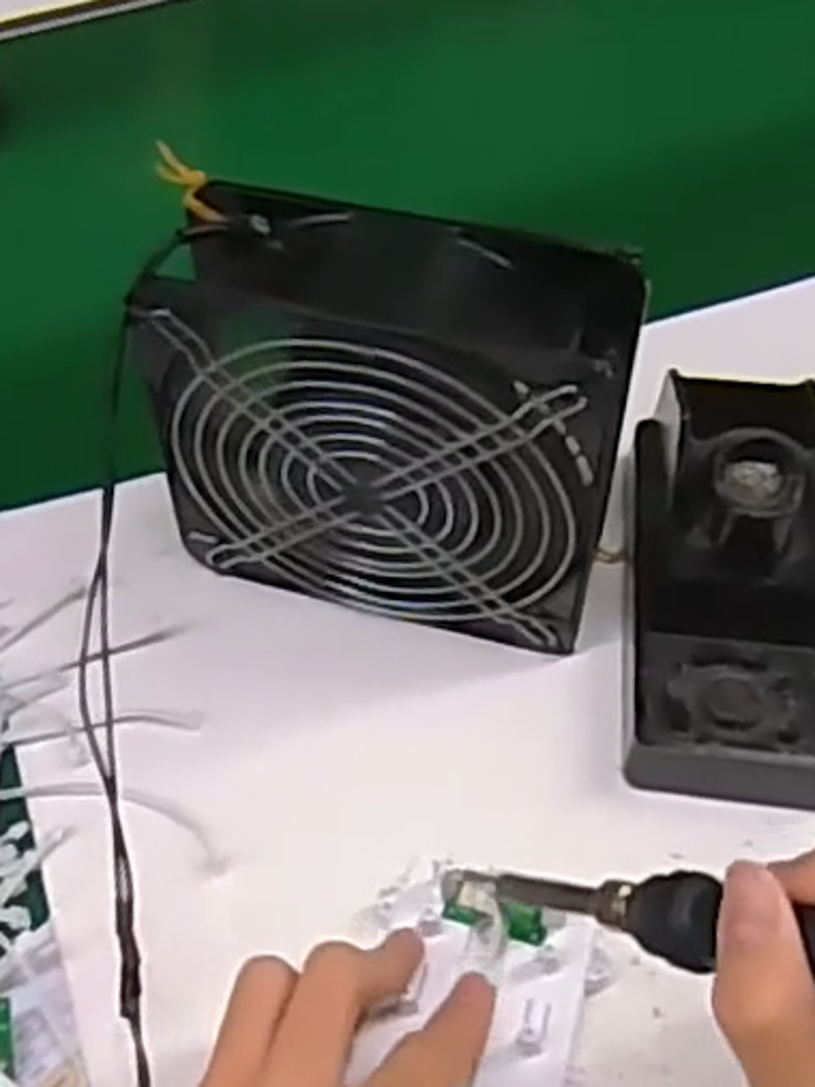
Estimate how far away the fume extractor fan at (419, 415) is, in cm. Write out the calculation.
Endpoints: (130, 346), (617, 461)
Real size ~ 17.1 cm
Size in pixels = sqrt((617 - 130)**2 + (461 - 346)**2) = 500 px
Focal length ~ 1280 px
Depth = focal length * real size / size in pixels = 1280 * 17.1 / 500 = 43.8 cm
